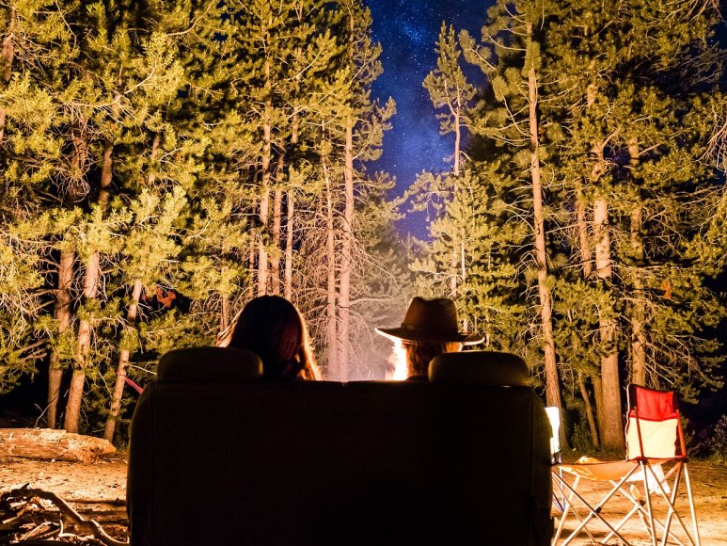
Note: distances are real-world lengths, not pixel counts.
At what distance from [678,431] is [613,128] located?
35.1 ft

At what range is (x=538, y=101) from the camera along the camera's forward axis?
53.0ft

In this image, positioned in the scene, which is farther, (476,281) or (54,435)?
(476,281)

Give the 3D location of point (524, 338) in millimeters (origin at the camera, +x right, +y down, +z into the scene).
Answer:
(4666, 1898, 17346)

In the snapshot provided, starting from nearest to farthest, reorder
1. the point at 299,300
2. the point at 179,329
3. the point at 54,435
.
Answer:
the point at 54,435
the point at 179,329
the point at 299,300

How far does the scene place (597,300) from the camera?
45.4 ft

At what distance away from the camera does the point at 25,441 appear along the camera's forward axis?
9.87 meters

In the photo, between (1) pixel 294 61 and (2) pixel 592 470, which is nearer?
(2) pixel 592 470

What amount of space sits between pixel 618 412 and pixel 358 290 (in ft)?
39.3

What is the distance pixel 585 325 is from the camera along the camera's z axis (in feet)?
47.9

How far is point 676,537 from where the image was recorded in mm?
5278

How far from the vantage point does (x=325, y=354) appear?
21678 millimetres

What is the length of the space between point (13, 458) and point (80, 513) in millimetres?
4498

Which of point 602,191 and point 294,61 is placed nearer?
point 602,191

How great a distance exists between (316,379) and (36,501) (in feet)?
15.0

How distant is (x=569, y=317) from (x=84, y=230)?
11.2 meters

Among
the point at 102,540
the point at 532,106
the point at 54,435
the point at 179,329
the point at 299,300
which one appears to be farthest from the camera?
the point at 299,300

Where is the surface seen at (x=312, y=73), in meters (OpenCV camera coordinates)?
(-1.48, -5.78, 17.32)

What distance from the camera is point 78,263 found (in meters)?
14.9

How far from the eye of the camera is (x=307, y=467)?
243 cm

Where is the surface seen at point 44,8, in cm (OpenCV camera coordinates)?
(-548, -453, 1021)

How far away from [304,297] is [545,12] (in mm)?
11962

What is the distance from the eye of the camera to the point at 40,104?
916cm
